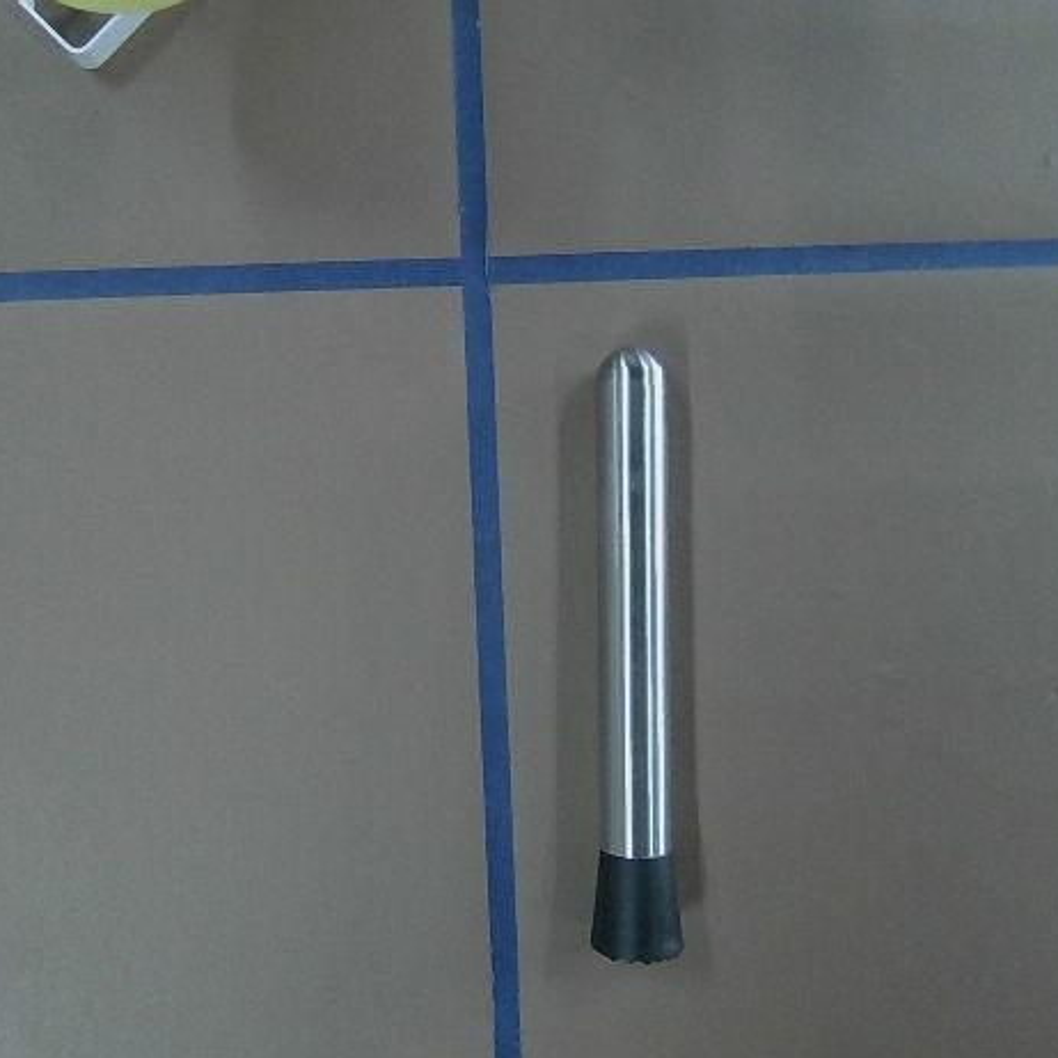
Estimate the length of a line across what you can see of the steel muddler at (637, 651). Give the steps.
True size ≈ 21.0 cm
Edge pixels: (637, 351), (637, 962)
Apparent size = 962 - 351 = 611 px
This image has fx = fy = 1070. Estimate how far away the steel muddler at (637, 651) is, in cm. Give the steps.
Distance = focal length * true size / apparent size = 1070 * 21.0 / 611 = 36.8 cm
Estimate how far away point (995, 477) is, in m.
0.385
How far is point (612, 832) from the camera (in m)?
0.378
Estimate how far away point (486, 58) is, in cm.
36.8
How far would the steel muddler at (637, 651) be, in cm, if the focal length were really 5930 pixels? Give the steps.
Distance = focal length * true size / apparent size = 5930 * 21.0 / 611 = 203.8 cm
